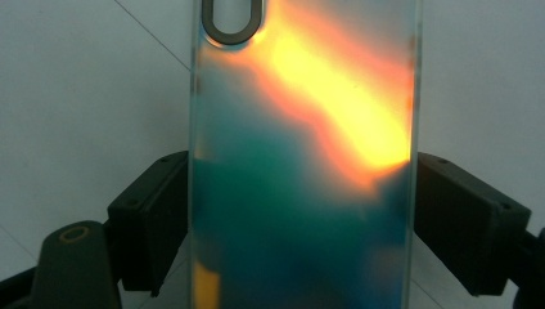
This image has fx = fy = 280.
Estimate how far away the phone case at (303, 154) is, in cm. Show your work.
Physical span ≈ 6.6 cm
Edges: (190, 154), (414, 154)
Span in the image = 414 - 190 = 224 px
Depth = focal length · physical span / span in the image = 280 · 6.6 / 224 = 8.2 cm
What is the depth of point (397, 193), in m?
0.082
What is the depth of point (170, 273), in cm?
8.8
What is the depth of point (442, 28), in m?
0.099
